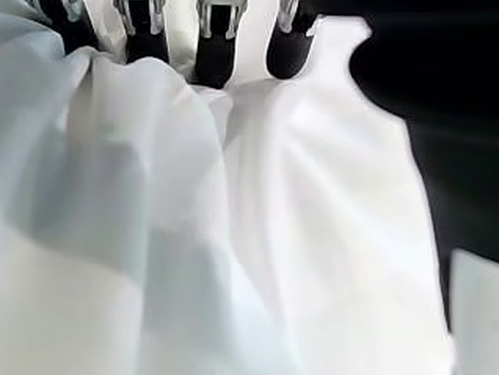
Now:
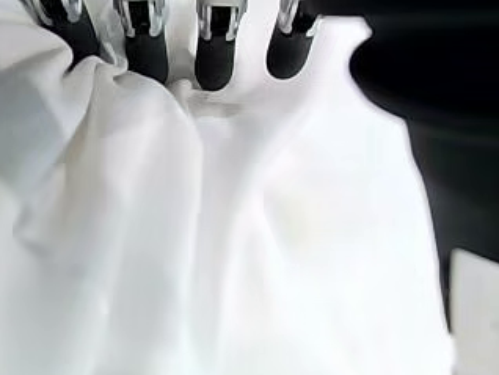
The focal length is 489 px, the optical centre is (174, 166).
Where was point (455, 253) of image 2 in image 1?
on the gripper
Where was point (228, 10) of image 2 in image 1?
on the gripper
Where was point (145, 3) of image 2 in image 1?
on the gripper
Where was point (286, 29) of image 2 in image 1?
on the gripper
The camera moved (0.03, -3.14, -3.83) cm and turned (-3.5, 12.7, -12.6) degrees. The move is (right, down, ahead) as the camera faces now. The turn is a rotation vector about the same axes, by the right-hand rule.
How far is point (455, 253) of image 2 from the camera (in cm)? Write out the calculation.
In image 1: it moves with the camera, so can't triangulate
Depth ≈ 6.5 cm
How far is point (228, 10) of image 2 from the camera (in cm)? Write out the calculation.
In image 1: it moves with the camera, so can't triangulate
Depth ≈ 13.4 cm
